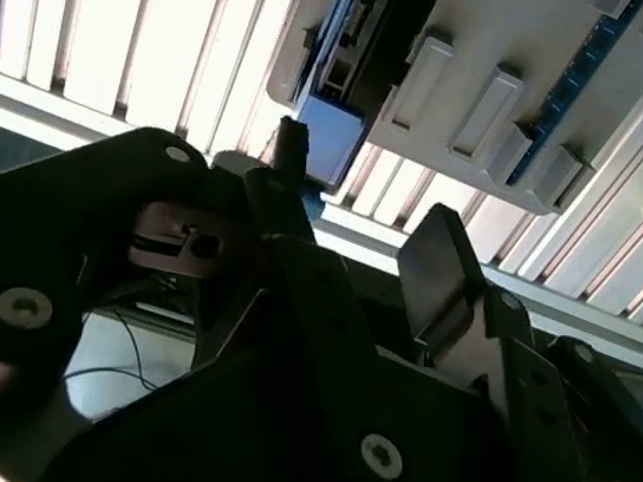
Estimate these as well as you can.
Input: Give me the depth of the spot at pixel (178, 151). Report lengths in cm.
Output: About 10.8 cm
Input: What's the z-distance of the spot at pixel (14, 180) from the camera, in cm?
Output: About 8.3 cm
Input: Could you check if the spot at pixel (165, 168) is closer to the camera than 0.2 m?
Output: Yes
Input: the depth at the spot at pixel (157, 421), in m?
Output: About 0.064 m
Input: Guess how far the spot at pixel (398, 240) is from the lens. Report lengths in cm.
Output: About 39.0 cm
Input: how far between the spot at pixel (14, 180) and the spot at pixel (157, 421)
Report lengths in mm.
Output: About 45 mm
